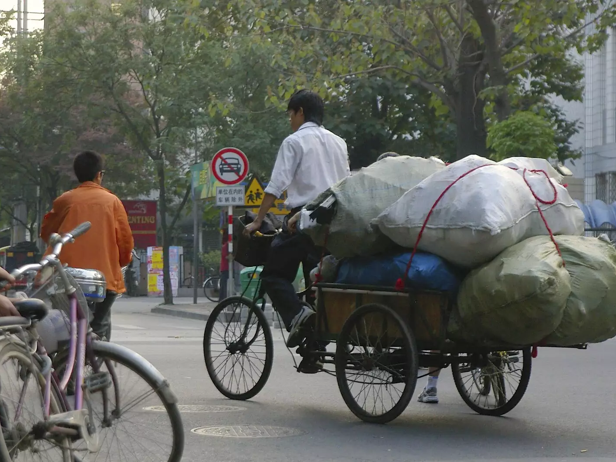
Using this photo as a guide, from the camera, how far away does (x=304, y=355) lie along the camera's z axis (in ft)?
24.6

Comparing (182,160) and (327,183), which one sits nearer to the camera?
(327,183)

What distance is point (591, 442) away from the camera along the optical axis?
6413mm

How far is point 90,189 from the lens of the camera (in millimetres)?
8060

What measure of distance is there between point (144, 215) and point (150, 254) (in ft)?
11.8

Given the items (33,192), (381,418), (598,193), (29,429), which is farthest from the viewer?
(33,192)

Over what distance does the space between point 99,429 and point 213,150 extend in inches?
983

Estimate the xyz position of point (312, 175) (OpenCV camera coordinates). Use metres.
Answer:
(0.03, -0.38, 7.80)

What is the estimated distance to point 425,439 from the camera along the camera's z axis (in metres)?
6.42

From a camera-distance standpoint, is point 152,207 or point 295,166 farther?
point 152,207

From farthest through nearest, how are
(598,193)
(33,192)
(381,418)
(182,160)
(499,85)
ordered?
(33,192), (182,160), (598,193), (499,85), (381,418)

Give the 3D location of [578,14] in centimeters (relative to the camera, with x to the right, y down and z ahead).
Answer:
(449, -360, 1900)

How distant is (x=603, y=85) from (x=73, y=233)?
2474 centimetres

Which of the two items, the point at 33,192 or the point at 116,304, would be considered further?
the point at 33,192

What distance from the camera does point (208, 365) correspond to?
27.2 feet

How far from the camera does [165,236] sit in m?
29.5

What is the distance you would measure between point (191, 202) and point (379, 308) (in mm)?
27073

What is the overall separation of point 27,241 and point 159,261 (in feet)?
39.1

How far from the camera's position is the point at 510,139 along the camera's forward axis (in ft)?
58.3

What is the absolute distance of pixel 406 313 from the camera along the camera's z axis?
22.1ft

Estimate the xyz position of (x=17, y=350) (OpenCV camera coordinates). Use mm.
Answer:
(-1075, 442, 4242)

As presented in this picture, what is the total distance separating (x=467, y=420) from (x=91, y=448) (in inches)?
130

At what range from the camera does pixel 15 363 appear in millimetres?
4203
